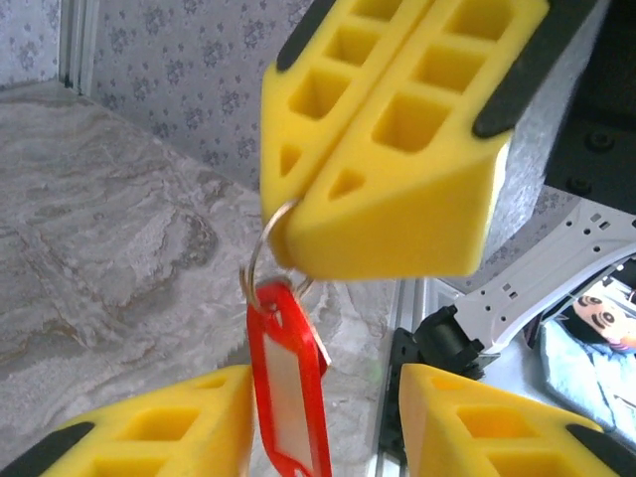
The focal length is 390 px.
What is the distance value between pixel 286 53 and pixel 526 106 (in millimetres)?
49

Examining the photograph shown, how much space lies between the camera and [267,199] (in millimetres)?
70

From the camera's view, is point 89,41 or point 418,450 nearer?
point 418,450

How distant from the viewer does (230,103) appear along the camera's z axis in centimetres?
72.4

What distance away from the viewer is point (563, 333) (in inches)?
31.50

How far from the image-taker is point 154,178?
0.622 metres

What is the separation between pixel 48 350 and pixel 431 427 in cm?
42.2

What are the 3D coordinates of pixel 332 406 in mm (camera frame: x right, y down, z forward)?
(11, 200, 463)

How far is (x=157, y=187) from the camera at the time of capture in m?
0.610

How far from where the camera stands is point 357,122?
0.068m

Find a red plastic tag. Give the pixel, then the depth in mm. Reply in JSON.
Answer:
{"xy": [288, 392], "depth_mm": 81}

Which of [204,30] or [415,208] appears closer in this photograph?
[415,208]

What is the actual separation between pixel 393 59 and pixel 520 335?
811 mm

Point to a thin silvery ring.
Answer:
(257,245)

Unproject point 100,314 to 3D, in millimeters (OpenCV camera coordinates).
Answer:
(-241, 82, 419)

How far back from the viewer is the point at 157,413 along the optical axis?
7.0cm

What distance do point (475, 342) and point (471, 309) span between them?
3.7 cm

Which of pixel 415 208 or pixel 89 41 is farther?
pixel 89 41

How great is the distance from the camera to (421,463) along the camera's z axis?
0.245 ft
